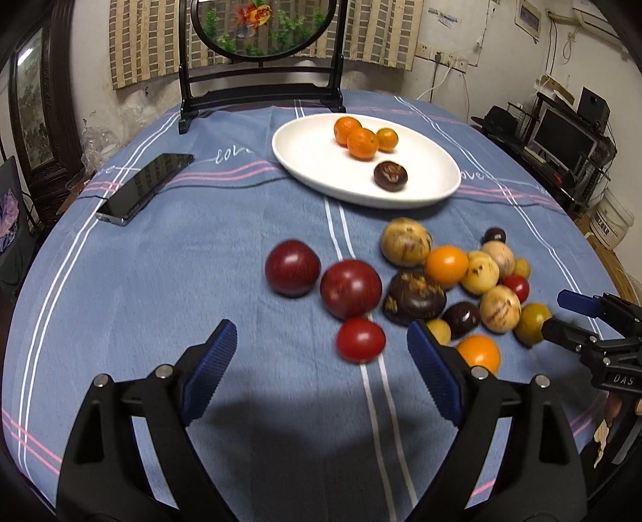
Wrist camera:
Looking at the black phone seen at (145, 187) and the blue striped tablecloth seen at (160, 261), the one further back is the black phone.
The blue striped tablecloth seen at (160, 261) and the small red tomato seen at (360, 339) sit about 18 centimetres from each other.
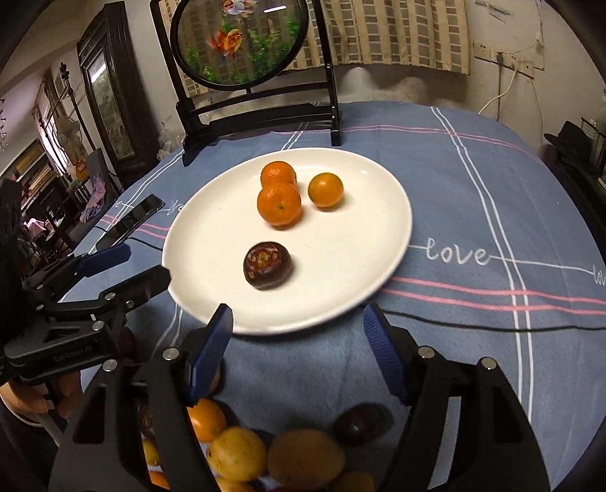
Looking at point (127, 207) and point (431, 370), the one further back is point (127, 207).
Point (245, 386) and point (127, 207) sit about 43 centimetres from each other.
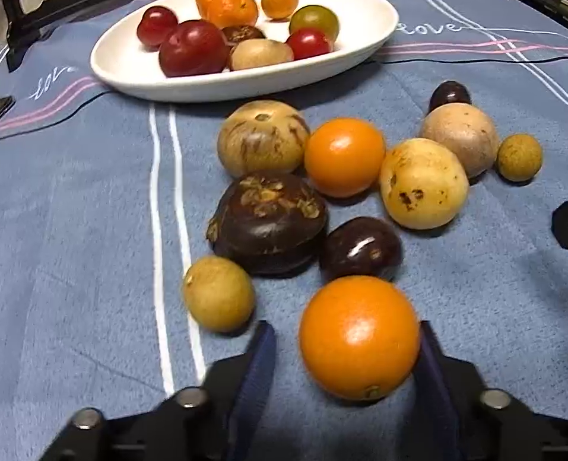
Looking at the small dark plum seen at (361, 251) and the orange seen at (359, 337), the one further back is the small dark plum.
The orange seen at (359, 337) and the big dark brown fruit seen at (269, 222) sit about 6 centimetres from each other.
